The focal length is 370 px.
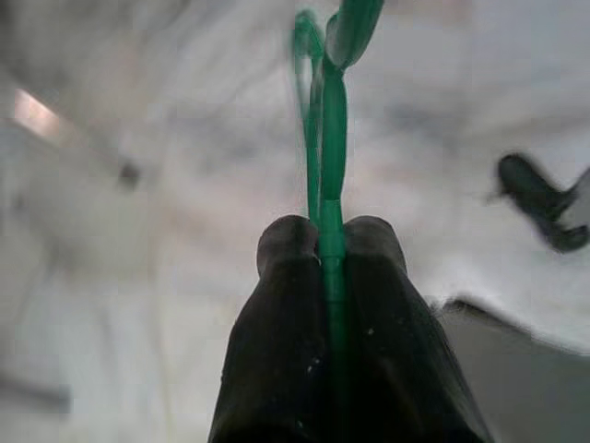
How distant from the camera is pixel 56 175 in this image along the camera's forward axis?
768 mm

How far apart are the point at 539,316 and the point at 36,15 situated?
1.151 metres

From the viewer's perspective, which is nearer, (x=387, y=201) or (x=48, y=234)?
(x=387, y=201)

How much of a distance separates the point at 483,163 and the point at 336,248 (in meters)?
0.597

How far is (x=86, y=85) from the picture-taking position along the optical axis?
78.1 cm

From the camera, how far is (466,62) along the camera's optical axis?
1.956ft

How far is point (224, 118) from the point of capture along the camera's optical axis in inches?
25.45

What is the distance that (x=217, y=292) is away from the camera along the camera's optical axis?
2.068 feet

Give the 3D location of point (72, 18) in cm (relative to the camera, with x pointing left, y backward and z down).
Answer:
(49.0, -80.3, -44.9)

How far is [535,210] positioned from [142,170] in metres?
0.680

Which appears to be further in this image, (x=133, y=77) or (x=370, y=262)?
(x=133, y=77)

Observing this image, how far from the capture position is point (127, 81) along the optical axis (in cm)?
75.9

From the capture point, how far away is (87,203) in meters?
0.741

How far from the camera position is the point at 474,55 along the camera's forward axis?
595 millimetres

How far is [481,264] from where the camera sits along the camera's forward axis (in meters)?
0.583

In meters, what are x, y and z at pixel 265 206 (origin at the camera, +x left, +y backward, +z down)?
(0.050, -0.622, -0.029)

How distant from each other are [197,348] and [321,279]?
62.1cm

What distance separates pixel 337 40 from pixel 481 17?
0.663 meters

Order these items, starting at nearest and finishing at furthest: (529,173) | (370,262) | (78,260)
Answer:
1. (370,262)
2. (529,173)
3. (78,260)

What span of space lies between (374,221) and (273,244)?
1.13 inches

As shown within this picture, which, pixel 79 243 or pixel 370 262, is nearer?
pixel 370 262

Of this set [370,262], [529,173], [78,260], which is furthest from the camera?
[78,260]

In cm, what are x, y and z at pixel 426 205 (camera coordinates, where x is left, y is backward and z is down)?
(-21.1, -59.7, -3.0)
